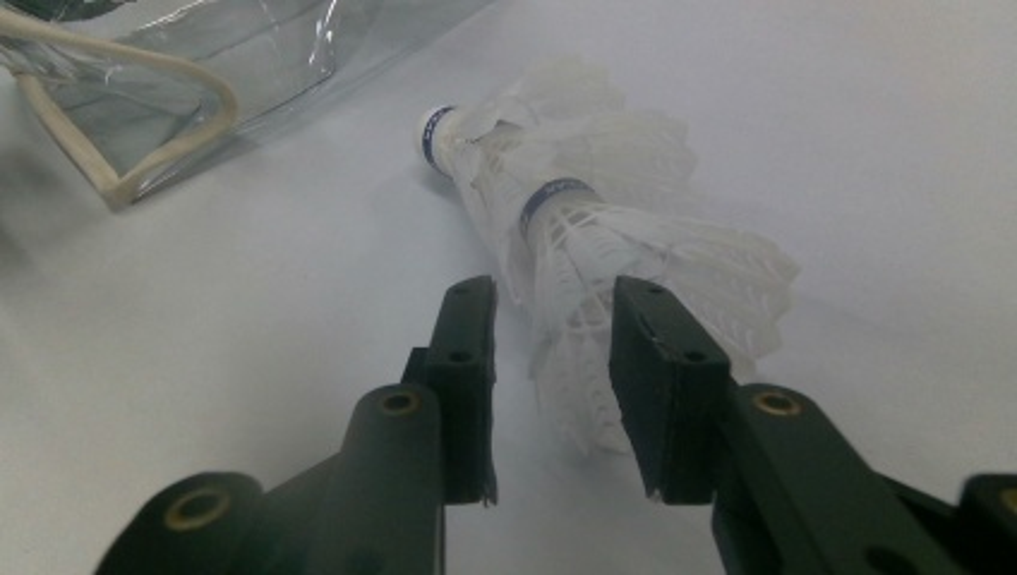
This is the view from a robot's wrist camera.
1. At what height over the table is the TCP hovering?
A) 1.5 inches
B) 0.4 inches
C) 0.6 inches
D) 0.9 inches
A
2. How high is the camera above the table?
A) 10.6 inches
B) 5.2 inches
B
